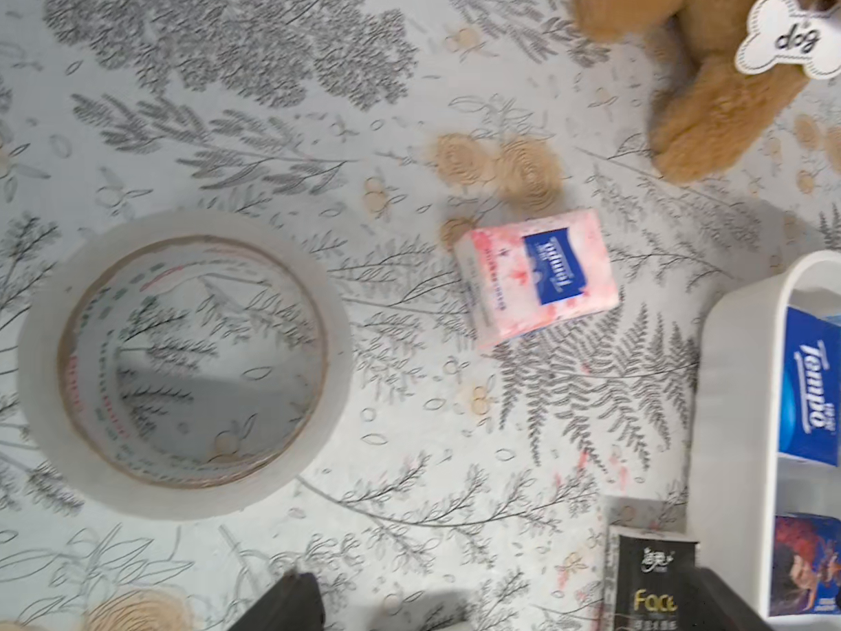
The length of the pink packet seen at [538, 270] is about 7.6 cm.
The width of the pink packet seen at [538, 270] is 4.8 cm.
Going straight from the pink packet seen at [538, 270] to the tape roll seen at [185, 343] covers 15.7 cm.
